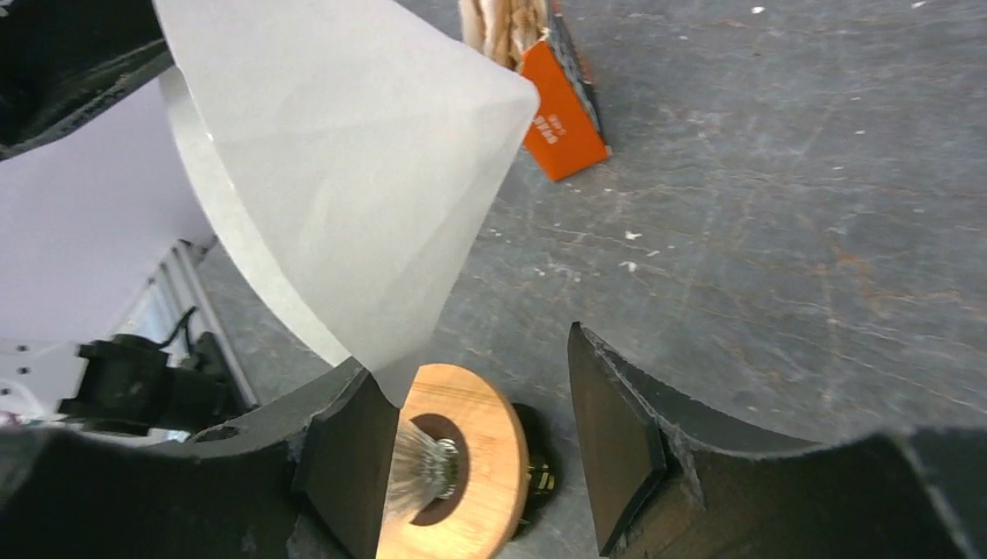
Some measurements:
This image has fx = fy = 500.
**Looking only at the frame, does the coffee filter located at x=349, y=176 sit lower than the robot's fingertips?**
No

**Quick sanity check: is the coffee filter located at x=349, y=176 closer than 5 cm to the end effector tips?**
No

